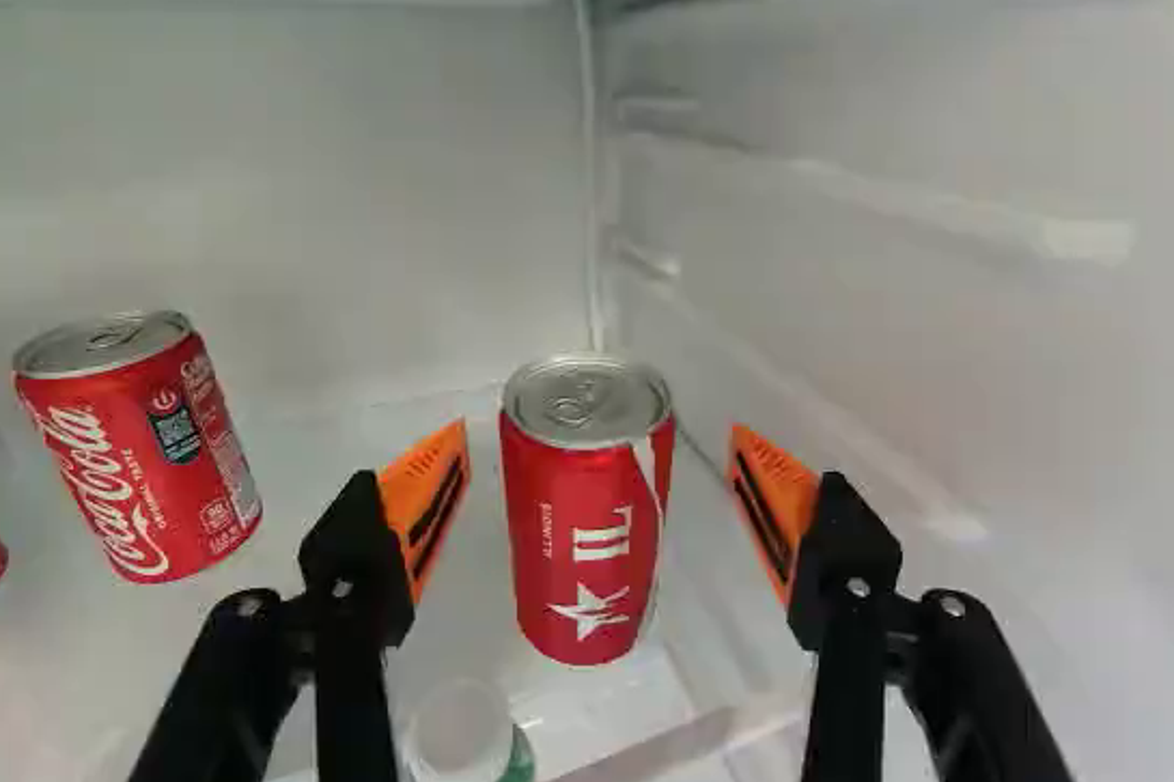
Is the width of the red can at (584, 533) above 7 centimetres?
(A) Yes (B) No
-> (B) No
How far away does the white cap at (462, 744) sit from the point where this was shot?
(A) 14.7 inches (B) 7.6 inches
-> (B) 7.6 inches
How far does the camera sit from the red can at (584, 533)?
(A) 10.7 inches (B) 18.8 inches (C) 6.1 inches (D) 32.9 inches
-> (C) 6.1 inches
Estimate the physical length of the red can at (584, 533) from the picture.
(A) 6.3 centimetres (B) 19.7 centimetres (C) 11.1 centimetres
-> (C) 11.1 centimetres
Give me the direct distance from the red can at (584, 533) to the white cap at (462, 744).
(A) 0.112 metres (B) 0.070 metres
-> (A) 0.112 metres
